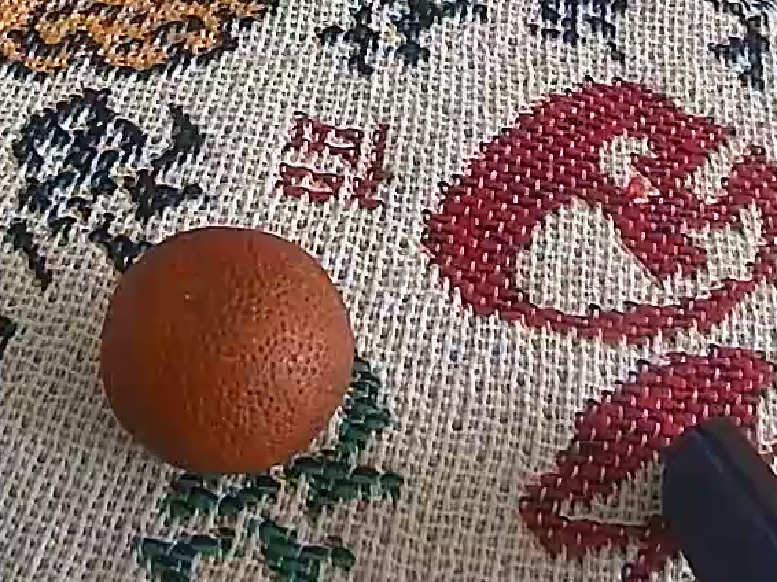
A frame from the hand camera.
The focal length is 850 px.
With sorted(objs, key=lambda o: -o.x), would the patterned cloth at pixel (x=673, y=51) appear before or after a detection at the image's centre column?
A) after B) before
B)

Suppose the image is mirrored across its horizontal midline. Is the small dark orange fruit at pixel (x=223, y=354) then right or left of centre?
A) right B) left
B)

